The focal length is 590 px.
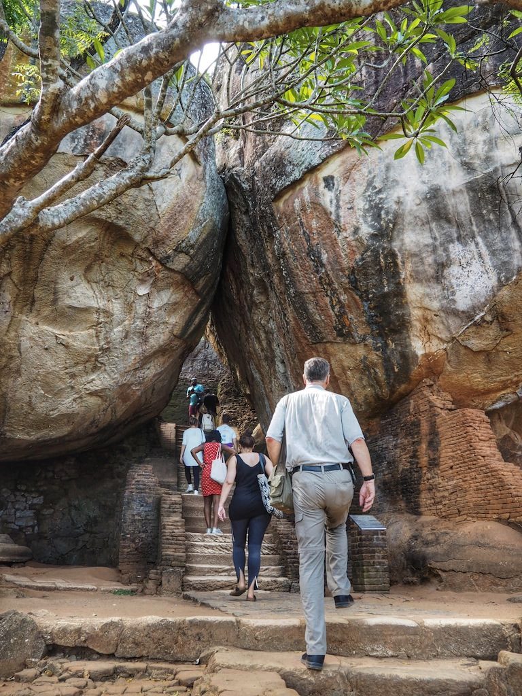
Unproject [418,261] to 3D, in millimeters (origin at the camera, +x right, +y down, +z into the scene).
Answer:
(2409, -1327, 8977)

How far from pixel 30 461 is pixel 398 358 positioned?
7847mm

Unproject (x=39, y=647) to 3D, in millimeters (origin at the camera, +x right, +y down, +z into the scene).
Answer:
(-1416, 1911, 3742)

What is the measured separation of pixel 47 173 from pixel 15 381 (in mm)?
3244

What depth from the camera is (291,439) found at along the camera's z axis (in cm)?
383

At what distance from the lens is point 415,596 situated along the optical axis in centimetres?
730

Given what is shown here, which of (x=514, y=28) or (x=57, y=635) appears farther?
(x=514, y=28)

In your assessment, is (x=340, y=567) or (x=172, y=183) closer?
(x=340, y=567)

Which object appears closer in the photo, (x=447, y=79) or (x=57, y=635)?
(x=57, y=635)

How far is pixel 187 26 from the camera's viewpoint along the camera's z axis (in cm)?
385

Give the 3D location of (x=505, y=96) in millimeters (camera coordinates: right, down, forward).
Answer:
(3519, -3627, 8445)

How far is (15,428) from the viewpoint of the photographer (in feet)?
31.7

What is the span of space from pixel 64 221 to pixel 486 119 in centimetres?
650

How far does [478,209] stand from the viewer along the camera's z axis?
864 cm

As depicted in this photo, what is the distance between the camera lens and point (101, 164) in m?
8.82

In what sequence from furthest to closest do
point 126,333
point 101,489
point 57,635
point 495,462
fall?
point 101,489 > point 126,333 > point 495,462 > point 57,635

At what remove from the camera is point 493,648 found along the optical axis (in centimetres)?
398

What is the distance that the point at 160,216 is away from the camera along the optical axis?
940cm

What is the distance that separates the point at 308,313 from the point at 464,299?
8.55 ft

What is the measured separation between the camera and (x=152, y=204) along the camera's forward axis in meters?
9.26

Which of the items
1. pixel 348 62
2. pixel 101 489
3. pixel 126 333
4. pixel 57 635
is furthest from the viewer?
pixel 101 489

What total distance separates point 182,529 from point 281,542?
1.42 m

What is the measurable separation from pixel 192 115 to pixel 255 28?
20.9ft
